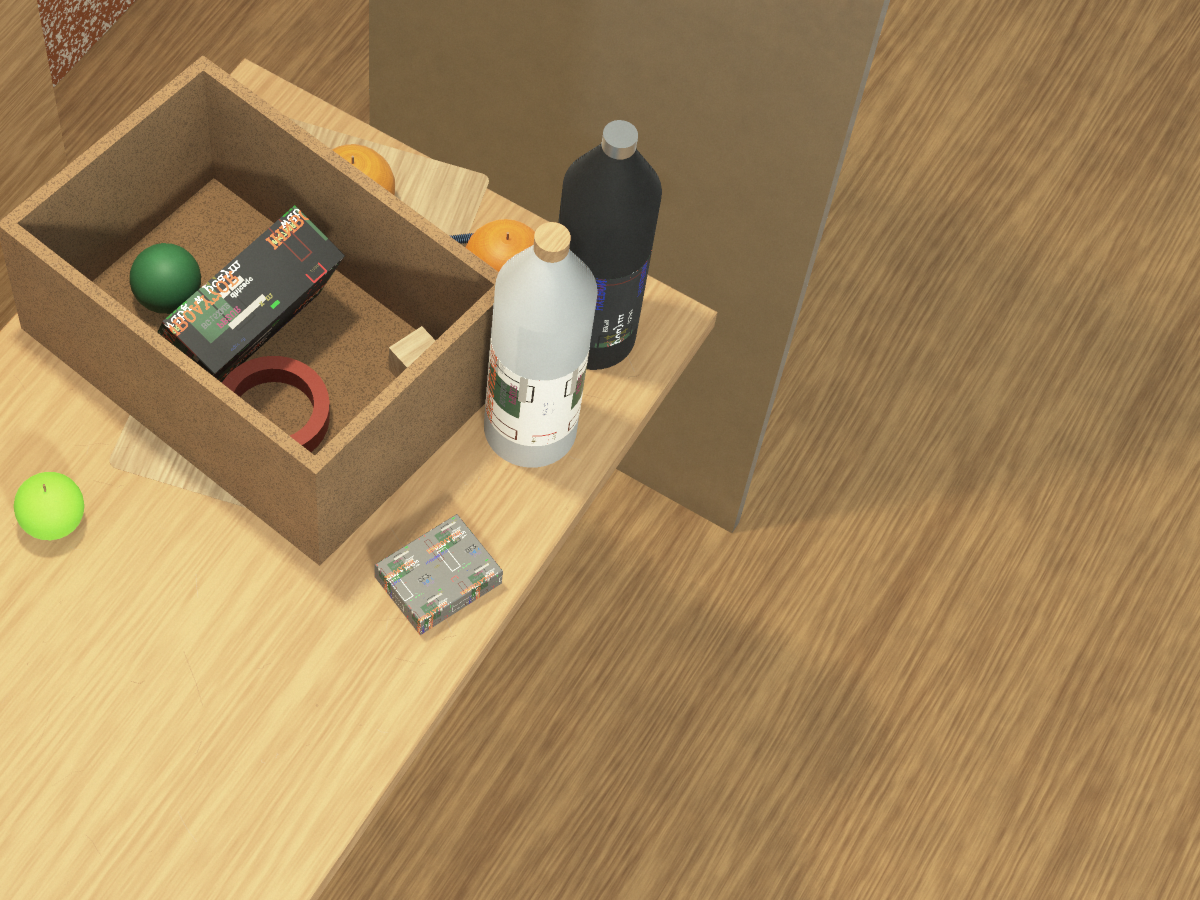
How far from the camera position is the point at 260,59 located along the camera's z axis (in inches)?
136.19

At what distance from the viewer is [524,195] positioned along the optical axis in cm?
277.4

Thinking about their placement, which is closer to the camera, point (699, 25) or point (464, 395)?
point (464, 395)

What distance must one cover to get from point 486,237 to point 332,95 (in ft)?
4.24

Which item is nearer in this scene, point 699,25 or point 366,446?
point 366,446

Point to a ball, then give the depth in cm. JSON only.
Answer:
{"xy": [164, 277], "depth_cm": 217.3}

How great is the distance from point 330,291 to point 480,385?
0.20 m

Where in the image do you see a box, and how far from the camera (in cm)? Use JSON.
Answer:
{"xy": [438, 574], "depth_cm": 208.5}

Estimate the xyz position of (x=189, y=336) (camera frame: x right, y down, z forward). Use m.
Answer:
(-0.367, -0.101, 2.086)

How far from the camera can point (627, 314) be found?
85.48 inches

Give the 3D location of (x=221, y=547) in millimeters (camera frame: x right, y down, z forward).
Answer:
(-342, 88, 2110)

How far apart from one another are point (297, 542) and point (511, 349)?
0.27 meters

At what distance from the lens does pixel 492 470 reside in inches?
85.58

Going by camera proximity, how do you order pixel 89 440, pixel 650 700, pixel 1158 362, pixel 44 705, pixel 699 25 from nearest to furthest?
pixel 44 705, pixel 89 440, pixel 699 25, pixel 650 700, pixel 1158 362

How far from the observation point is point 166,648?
205.7 cm

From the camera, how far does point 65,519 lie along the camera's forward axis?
2064 millimetres

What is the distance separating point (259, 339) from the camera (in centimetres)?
215.2

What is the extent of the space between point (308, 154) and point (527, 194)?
2.153 feet

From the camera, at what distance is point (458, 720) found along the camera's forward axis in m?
2.96
